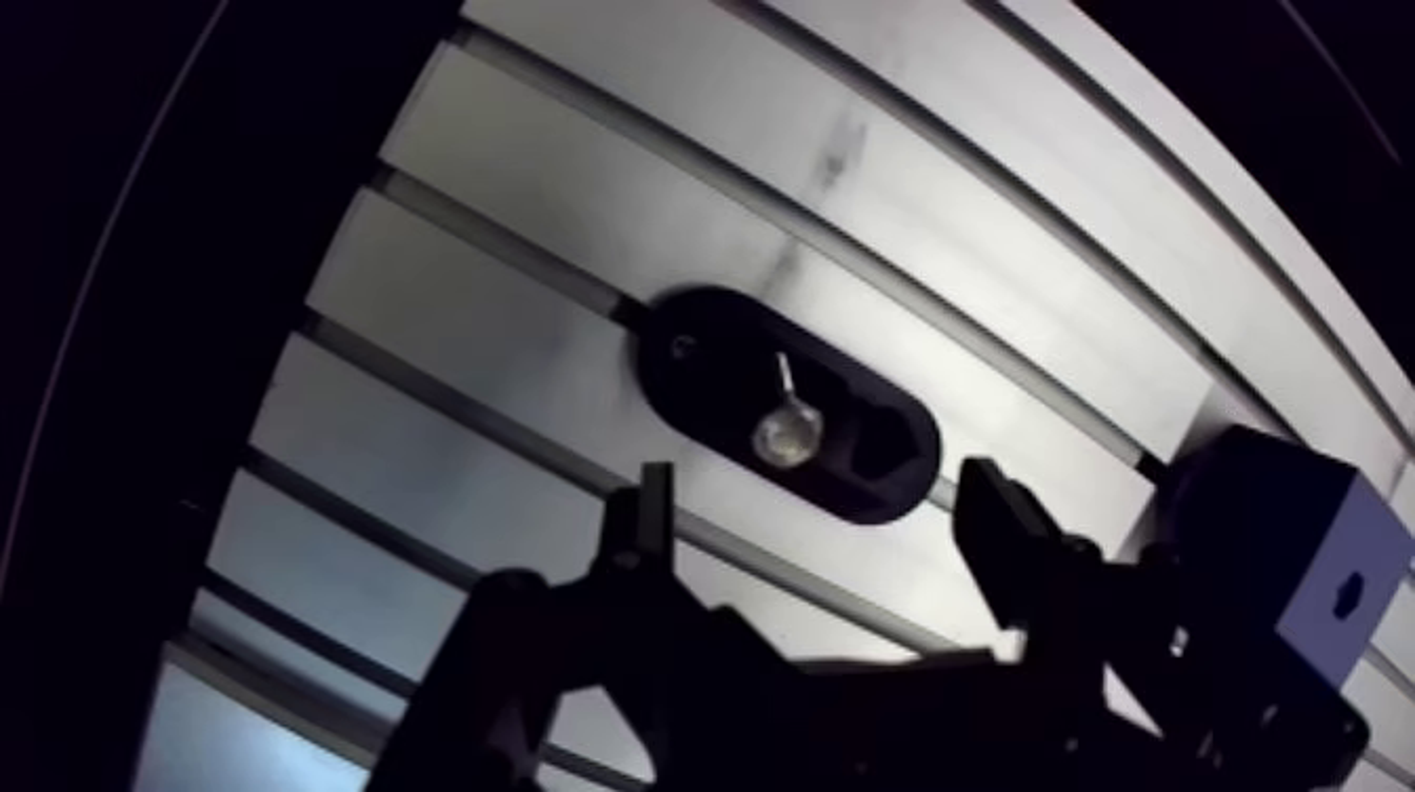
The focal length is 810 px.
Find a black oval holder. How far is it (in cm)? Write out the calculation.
Pixel: (706, 359)
Edge pixels: (744, 468), (819, 338)
Size in pixels = sqrt((819 - 744)^2 + (468 - 338)^2) = 150 px
Physical size: about 4.5 cm
Distance from the camera = focal length * physical size / size in pixels = 810 * 4.5 / 150 = 24.3 cm
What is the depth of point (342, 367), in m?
0.234
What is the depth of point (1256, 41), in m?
0.242
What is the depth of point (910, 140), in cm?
23.8
